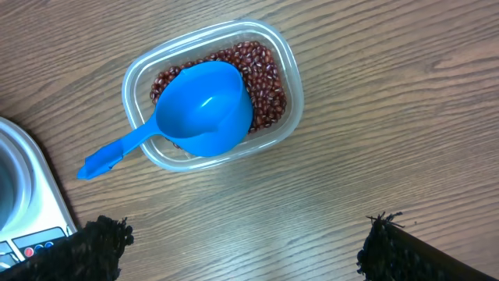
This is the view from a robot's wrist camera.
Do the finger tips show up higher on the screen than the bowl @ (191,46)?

No.

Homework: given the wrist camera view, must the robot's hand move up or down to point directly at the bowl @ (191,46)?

Up.

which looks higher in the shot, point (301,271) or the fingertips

The fingertips.

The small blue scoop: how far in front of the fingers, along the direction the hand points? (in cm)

About 18.0 cm.

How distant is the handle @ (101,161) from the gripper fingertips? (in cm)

About 18.3 cm.

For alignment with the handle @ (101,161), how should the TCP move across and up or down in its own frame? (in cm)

Left by 13.0 cm, then down by 4.0 cm.

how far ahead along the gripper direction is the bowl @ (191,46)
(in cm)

About 17.2 cm.

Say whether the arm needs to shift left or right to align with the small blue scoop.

Left.

